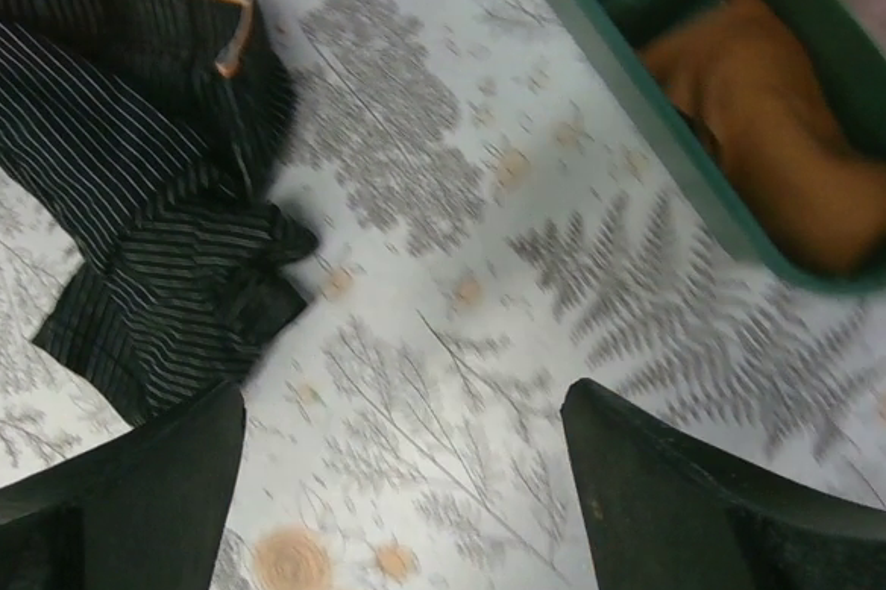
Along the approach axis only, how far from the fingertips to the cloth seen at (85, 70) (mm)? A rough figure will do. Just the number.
200

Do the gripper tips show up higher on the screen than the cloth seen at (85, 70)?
no

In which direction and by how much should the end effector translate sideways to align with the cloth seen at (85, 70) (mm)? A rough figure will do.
left by 149

